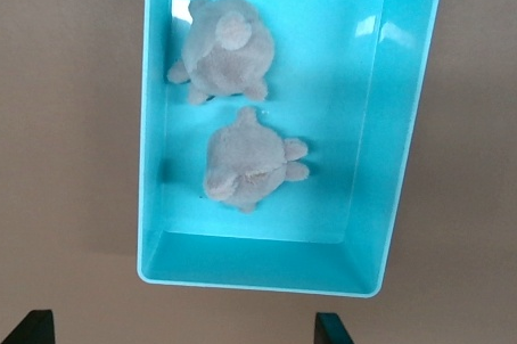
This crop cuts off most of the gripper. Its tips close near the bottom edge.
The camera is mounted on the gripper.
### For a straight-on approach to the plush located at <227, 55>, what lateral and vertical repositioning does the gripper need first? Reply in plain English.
That's 2.4 cm to the right and 14.5 cm up.

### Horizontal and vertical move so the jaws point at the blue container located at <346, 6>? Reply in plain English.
15.0 cm to the right and 20.7 cm up, then it's aligned.

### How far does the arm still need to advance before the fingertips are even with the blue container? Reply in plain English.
Around 31.3 cm to go.

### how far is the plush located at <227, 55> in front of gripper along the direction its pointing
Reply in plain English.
About 24.6 cm.

